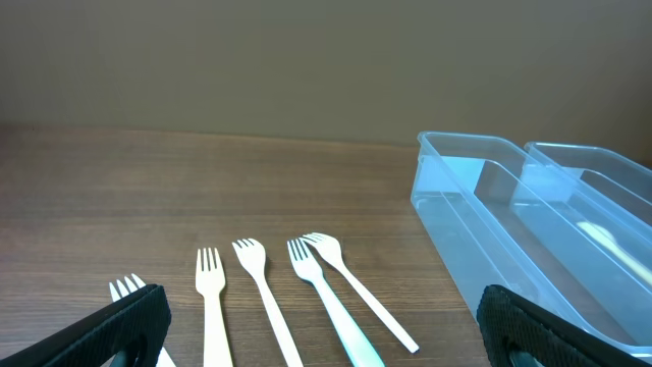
How much space is there between your fingertips and the fork at (361, 350)? [millimeters]

195

